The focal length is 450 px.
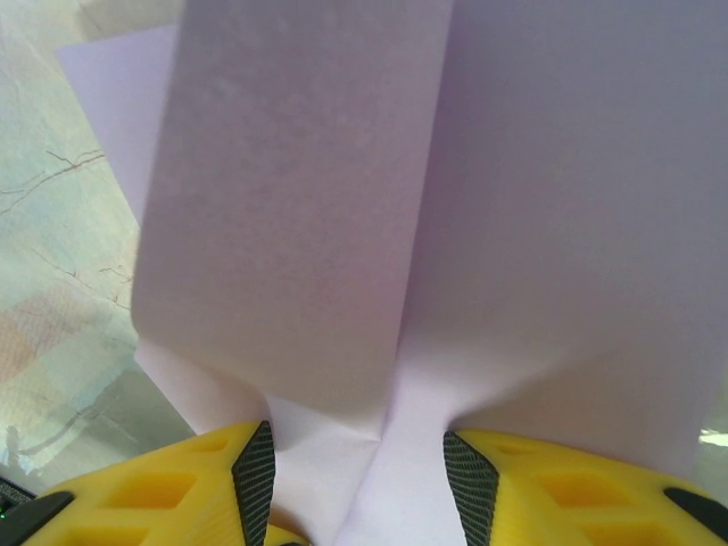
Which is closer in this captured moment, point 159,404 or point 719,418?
point 719,418

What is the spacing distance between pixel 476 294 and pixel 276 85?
1.68 inches

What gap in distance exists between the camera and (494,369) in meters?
0.076

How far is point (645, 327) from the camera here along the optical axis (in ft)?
0.198

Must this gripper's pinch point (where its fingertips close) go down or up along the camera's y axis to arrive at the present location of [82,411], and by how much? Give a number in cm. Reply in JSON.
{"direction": "down", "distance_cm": 2.2}

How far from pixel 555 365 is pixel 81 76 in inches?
3.81

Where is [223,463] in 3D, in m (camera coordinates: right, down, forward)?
(-0.022, 0.030, 0.071)

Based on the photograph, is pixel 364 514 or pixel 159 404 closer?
pixel 364 514

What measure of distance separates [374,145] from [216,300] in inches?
1.86

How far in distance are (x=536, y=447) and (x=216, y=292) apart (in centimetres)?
6.5

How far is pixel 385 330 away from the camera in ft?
0.263

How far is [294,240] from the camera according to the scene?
75mm

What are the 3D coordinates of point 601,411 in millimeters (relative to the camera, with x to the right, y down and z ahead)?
(39, 22, 71)

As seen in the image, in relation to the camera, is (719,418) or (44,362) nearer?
(719,418)

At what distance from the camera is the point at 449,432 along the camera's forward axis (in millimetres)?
88

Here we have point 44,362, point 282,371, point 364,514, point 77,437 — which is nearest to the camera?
point 282,371

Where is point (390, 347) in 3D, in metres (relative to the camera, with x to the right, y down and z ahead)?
(0.006, 0.013, 0.082)

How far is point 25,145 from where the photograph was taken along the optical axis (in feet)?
0.328

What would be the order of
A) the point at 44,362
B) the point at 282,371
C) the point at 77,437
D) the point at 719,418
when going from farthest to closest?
the point at 77,437, the point at 44,362, the point at 282,371, the point at 719,418

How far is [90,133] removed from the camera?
0.089 meters

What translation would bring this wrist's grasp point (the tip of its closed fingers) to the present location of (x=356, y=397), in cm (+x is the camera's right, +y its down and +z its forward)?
(-0.2, -1.0, -0.2)

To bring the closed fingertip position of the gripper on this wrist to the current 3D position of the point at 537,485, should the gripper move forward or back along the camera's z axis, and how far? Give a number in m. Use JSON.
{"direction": "back", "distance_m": 0.028}

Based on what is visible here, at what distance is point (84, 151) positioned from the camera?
0.302 feet

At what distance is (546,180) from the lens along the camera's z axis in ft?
0.183

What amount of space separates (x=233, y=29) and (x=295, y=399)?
0.224 feet

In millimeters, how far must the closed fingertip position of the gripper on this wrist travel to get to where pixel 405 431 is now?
9

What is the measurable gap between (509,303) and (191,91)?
60mm
